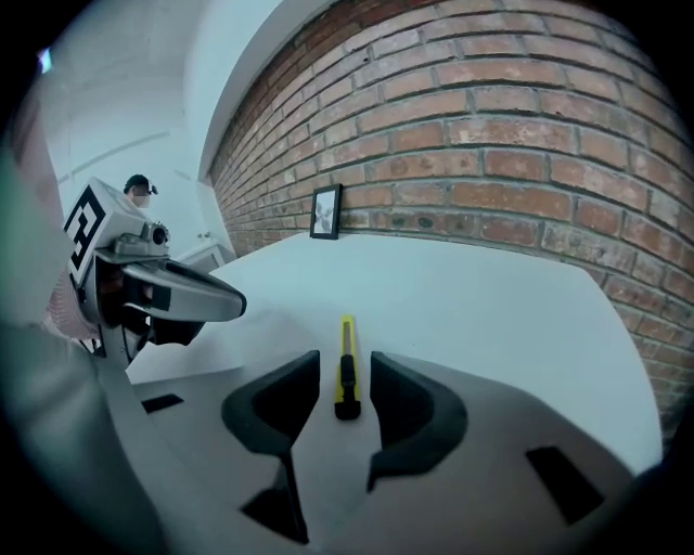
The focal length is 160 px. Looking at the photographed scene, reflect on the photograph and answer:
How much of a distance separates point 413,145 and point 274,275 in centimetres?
38.2

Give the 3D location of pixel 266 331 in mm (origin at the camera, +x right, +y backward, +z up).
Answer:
(-102, -186, -70)

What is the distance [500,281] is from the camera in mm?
177

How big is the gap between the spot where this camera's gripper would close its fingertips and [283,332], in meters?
0.103

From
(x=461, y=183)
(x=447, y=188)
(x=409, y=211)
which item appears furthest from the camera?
(x=409, y=211)

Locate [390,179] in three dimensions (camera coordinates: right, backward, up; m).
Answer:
(0.094, -0.324, 0.211)

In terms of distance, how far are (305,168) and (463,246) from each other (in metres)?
0.499

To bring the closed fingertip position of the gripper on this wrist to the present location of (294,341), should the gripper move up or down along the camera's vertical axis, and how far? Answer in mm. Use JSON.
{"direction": "down", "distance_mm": 20}

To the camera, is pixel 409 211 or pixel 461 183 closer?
pixel 461 183

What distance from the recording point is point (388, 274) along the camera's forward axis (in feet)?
0.810

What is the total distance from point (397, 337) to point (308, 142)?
0.553 metres

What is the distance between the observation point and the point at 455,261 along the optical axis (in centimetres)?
24.1

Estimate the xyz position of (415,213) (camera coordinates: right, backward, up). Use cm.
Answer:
(14.6, -32.6, 13.4)

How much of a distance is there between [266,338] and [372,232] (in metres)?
0.349

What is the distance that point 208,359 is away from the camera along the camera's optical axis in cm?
15.2

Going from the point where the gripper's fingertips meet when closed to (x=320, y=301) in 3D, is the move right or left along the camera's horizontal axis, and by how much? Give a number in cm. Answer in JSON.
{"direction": "left", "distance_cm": 3.1}

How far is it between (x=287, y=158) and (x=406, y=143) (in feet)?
1.399

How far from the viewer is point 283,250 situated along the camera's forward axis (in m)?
0.447

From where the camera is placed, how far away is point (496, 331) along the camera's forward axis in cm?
12.2

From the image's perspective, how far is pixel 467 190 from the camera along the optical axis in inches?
9.45

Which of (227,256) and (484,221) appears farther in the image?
(227,256)

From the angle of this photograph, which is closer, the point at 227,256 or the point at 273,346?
the point at 273,346

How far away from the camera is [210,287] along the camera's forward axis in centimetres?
11.0

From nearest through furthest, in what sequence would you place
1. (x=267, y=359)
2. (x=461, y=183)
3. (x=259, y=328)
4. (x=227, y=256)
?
(x=267, y=359), (x=259, y=328), (x=461, y=183), (x=227, y=256)

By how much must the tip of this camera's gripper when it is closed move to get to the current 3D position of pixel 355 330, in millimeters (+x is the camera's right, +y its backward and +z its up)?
(14, -61, -5)

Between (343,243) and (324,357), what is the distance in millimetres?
308

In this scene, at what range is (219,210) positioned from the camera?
146.7 cm
